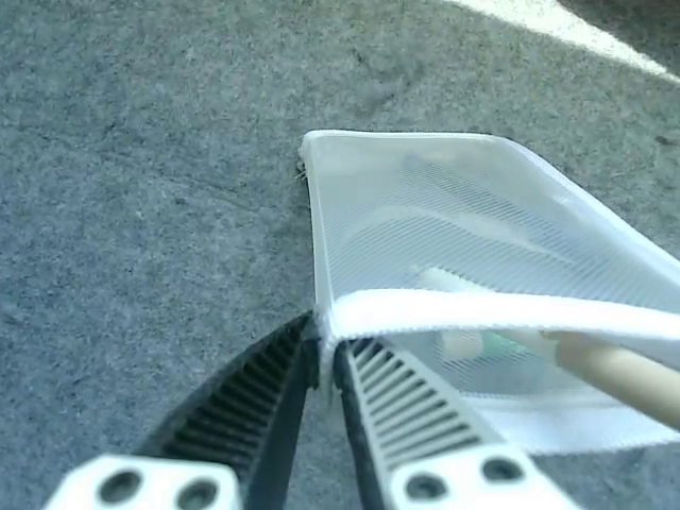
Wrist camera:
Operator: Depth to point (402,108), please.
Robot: 0.316 m.
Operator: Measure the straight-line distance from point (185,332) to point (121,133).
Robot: 0.134 m.
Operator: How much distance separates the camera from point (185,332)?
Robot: 0.283 m.
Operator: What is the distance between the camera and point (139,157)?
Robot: 0.304 m.
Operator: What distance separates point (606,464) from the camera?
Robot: 0.273 m.
